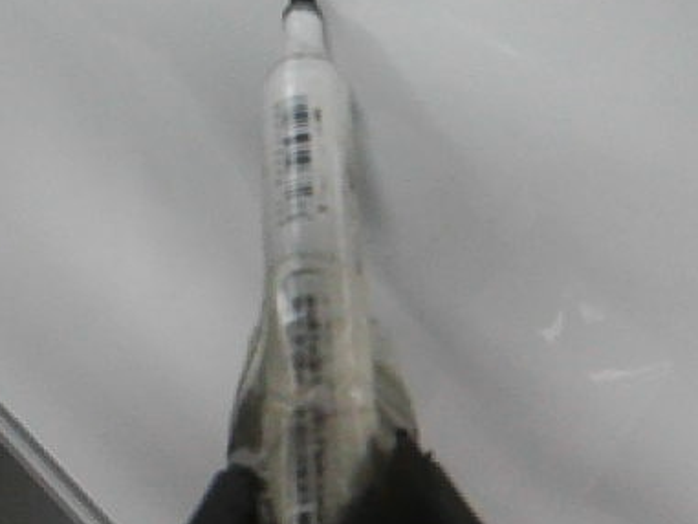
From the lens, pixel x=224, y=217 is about twenty-one centimetres away.
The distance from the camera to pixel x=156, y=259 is twenty-three centimetres.
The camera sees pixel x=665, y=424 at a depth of seventeen centimetres.
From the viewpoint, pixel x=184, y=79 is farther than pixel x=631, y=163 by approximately five centimetres.
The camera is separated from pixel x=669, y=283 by sixteen centimetres.
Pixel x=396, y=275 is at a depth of nineteen centimetres.
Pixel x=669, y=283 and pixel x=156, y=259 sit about thirteen centimetres from each other.
